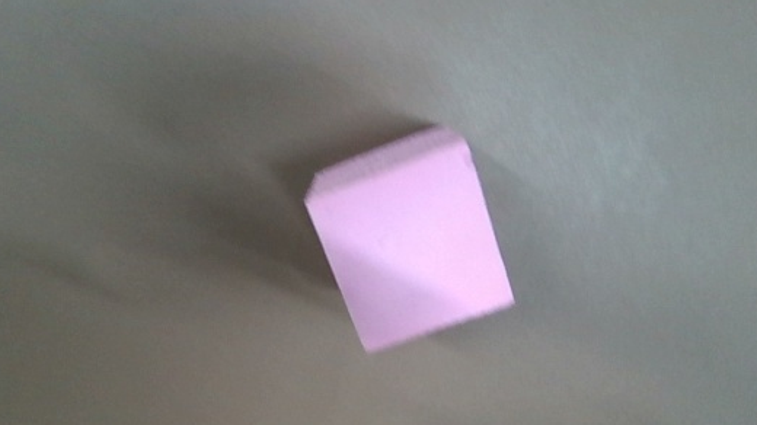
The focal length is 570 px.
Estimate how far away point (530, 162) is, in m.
0.24
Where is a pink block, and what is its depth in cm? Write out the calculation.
Pixel: (399, 213)
Edge pixels: (330, 264), (486, 212)
Apparent span = sqrt((486 - 330)^2 + (264 - 212)^2) = 164 px
True span: about 5.8 cm
Depth = focal length * true span / apparent span = 570 * 5.8 / 164 = 20.2 cm
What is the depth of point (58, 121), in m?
0.26
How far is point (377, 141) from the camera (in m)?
0.25
